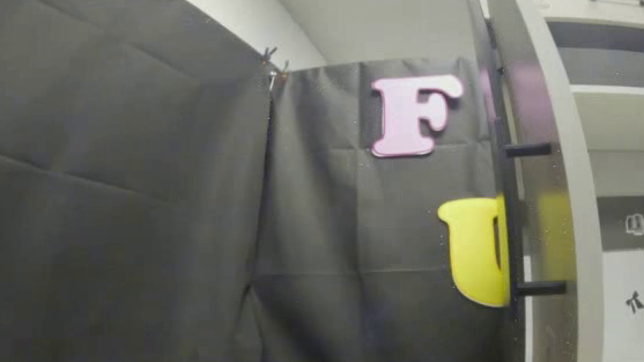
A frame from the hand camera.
Which sits in front relative to the camera, the surface at 365,118 or the surface at 479,159?
=> surface at 479,159
Which sits in front relative to the camera, the surface at 278,157 or the surface at 386,255?
=> surface at 386,255
Which sits in front relative to the camera, the surface at 294,192 or the surface at 495,256?
=> surface at 495,256
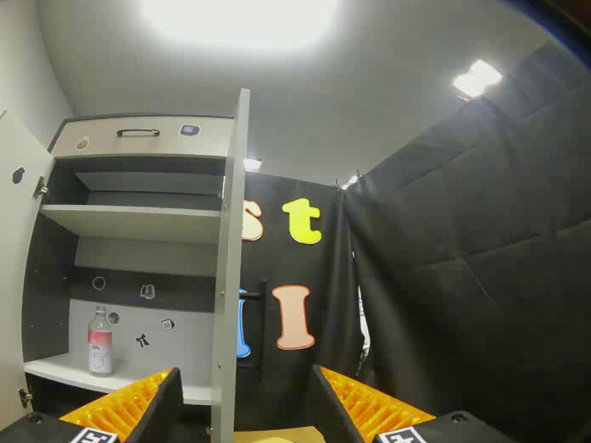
Which sits in front relative to the camera, the surface at 27,258 or the surface at 431,188?
=> surface at 27,258
Which sits in front relative to the camera, the surface at 287,368 or the surface at 352,269?
=> surface at 287,368
Which sits in front relative to the camera, the surface at 202,202 or the surface at 437,353?
=> surface at 437,353
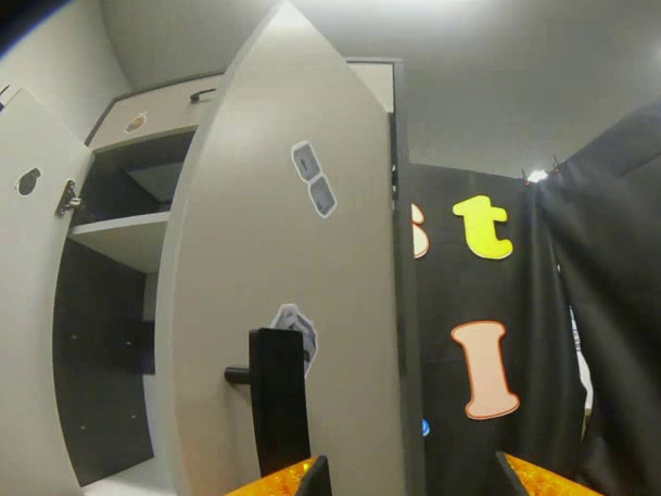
Which sits in front relative to the camera, the surface at 590,179 or the surface at 634,313?
=> surface at 634,313
Which sits in front relative to the camera, the surface at 568,425 or the surface at 630,466?
=> surface at 630,466
